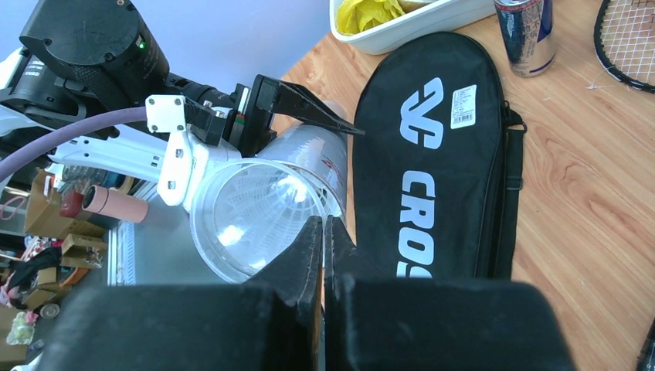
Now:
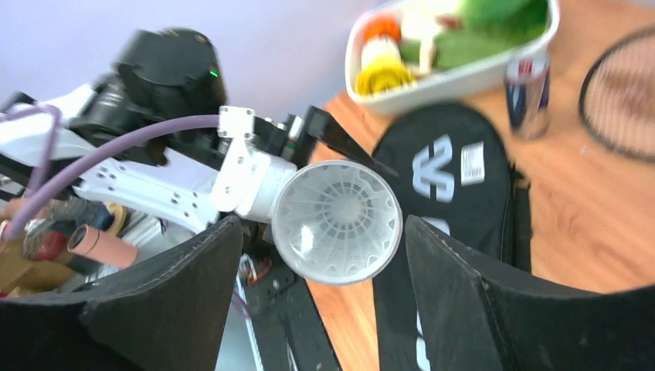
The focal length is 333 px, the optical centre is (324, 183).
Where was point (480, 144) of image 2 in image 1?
[473, 83]
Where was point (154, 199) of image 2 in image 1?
[132, 163]
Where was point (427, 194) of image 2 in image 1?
[414, 141]
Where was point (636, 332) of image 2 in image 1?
on the gripper
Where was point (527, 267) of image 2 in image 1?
[512, 220]
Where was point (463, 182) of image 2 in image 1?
[453, 127]
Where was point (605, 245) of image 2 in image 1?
[600, 196]
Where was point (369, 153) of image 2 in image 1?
[358, 97]
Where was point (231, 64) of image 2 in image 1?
[205, 7]
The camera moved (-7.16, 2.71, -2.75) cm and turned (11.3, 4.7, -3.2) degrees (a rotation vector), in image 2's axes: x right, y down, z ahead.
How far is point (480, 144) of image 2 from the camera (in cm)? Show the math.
Match in image 1: (473, 83)
Lens distortion: small
Without the rotation = (473, 83) rotated by (-11.3, -4.7, 3.2) degrees = (440, 161)
Parallax in x = 440 - 480 = -40 px
Pixels from centre = 440 - 324 = 116 px
Depth = (focal length × move right - pixels from centre × move ahead) / parallax = (333 × (-7.16) - 116 × (-2.75)) / (-40) = (-2384.28 - (-319)) / (-40) = -2065.28 / (-40) = 51.6 cm
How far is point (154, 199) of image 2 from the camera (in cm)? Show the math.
Match in image 1: (132, 163)
Lens distortion: small
Without the rotation = (132, 163) rotated by (-11.3, -4.7, 3.2) degrees = (92, 218)
Parallax in x = 92 - 154 = -62 px
Pixels from centre = 92 - 324 = -232 px
Depth = (focal length × move right - pixels from centre × move ahead) / parallax = (333 × (-7.16) - (-232) × (-2.75)) / (-62) = (-2384.28 - 638) / (-62) = -3022.28 / (-62) = 48.7 cm
